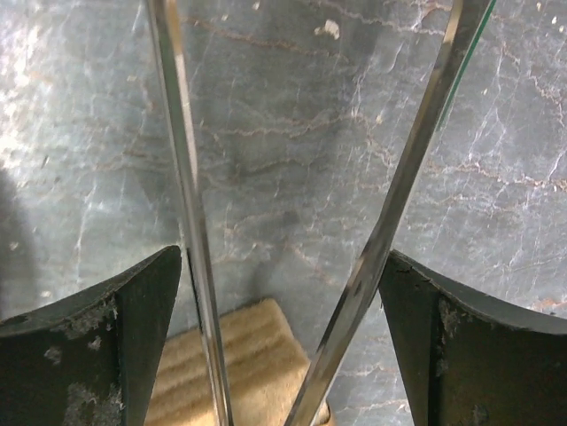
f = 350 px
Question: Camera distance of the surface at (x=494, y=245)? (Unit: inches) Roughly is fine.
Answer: 9 in

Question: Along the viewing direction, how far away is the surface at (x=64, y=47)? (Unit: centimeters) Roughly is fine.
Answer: 12 cm

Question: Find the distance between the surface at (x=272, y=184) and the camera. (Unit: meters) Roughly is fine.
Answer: 0.16 m

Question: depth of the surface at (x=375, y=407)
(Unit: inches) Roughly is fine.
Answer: 10 in

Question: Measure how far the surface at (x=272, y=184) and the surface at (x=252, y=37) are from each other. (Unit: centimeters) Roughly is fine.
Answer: 6 cm

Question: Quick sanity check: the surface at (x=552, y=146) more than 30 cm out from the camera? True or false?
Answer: false

